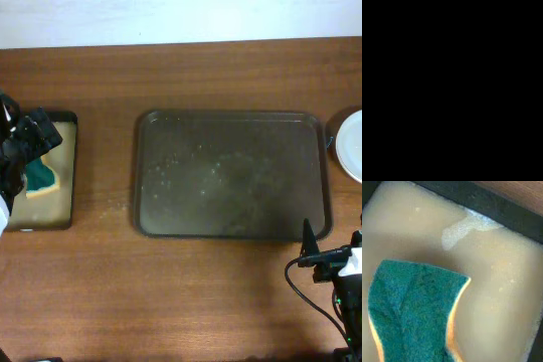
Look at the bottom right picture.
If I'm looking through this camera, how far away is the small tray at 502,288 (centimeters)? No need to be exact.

28 centimeters

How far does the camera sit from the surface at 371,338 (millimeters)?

267 millimeters

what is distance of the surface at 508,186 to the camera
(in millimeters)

316 millimeters

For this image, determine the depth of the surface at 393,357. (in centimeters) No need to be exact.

24 centimeters

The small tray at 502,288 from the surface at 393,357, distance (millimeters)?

104 millimeters

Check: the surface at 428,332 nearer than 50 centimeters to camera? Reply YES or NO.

YES

